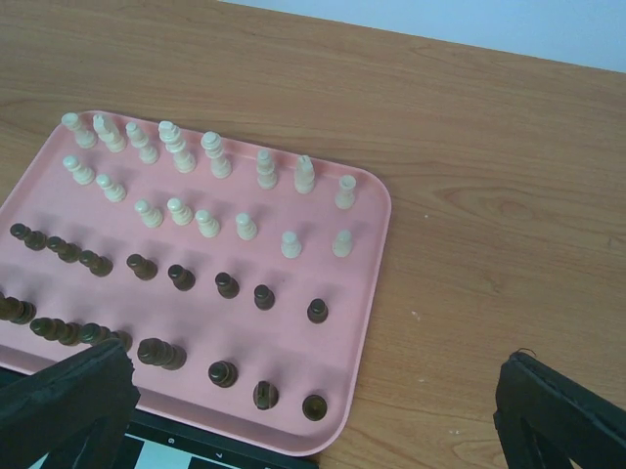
Depth-wise, of point (105, 97) and point (313, 420), the nearer is point (313, 420).
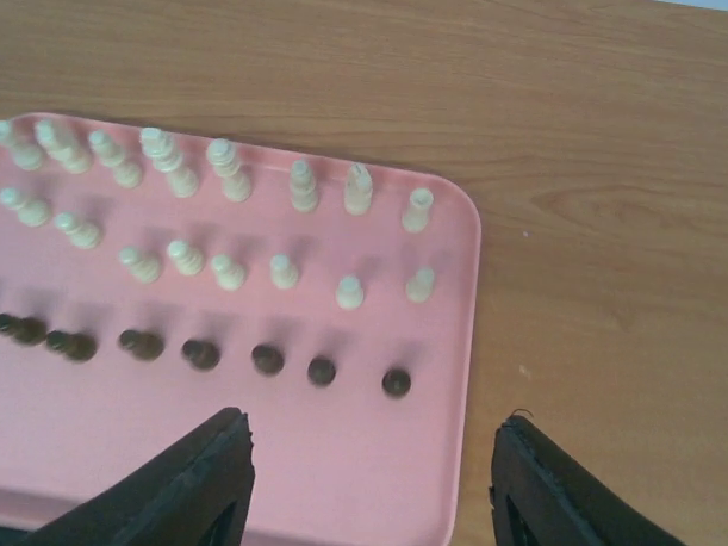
Depth-wise, of point (506, 63) and point (616, 287), the nearer is point (616, 287).
